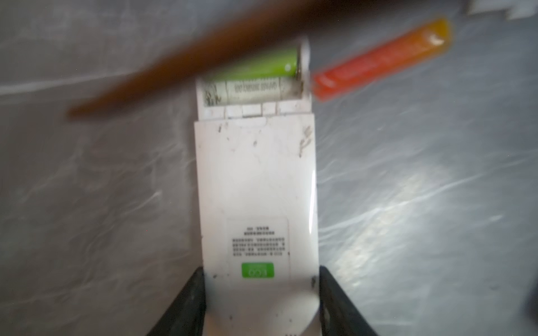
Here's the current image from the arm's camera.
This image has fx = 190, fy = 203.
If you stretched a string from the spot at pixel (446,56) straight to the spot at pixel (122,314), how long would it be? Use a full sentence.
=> Between the spot at pixel (446,56) and the spot at pixel (122,314), the distance is 21.8 cm.
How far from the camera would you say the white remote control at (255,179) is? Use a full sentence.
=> Measured from the camera, the white remote control at (255,179) is 8.5 cm away.
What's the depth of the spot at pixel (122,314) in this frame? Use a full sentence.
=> The photo places the spot at pixel (122,314) at a depth of 11.2 cm.
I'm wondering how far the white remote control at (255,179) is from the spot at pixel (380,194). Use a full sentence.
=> The distance separating the spot at pixel (380,194) and the white remote control at (255,179) is roughly 6.5 cm.
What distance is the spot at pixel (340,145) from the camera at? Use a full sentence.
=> The depth of the spot at pixel (340,145) is 9.7 cm.
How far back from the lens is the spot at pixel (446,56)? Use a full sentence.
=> Relative to the camera, the spot at pixel (446,56) sits at a depth of 9.1 cm.
